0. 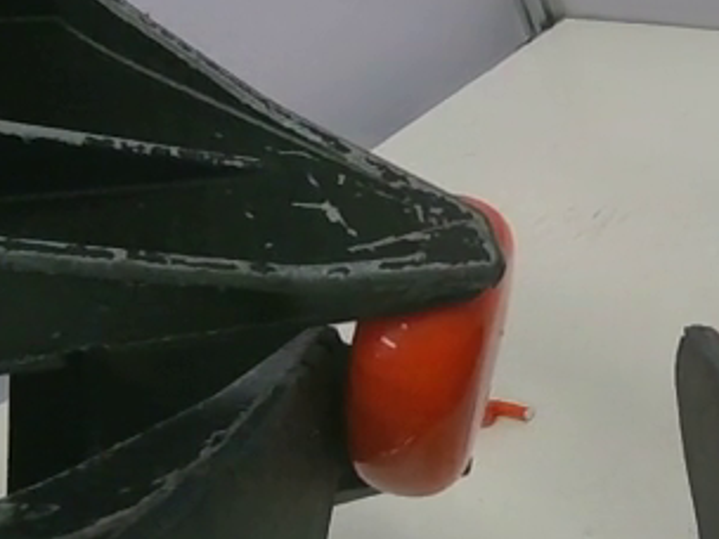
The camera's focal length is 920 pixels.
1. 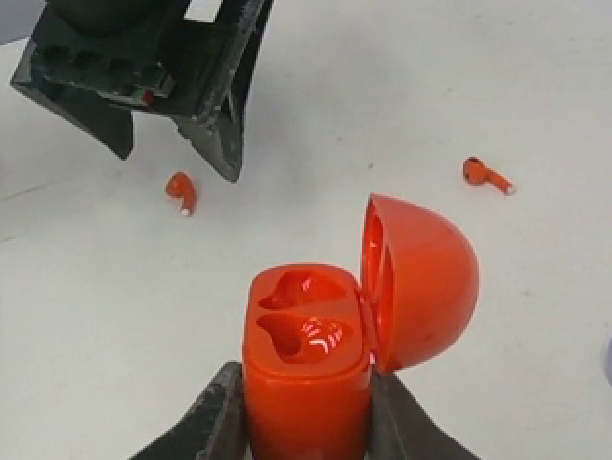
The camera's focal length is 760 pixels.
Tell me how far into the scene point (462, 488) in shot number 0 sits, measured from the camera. Its depth is about 41 cm.
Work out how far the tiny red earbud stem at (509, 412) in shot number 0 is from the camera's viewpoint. The depth is 43 cm.
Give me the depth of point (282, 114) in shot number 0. 14 cm, roughly.
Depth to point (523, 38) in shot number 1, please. Estimated at 56 cm.
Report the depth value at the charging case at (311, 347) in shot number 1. The camera is 12 cm from the charging case at (311, 347) in shot number 1.
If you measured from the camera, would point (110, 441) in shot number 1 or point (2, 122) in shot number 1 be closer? Point (110, 441) in shot number 1 is closer to the camera.
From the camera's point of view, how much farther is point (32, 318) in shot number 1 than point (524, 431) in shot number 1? By about 9 cm.
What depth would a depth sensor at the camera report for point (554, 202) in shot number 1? The camera is 43 cm from point (554, 202) in shot number 1.
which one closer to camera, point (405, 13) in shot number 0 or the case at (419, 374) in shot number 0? The case at (419, 374) in shot number 0 is closer.
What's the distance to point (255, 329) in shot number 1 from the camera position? 13 cm or so.
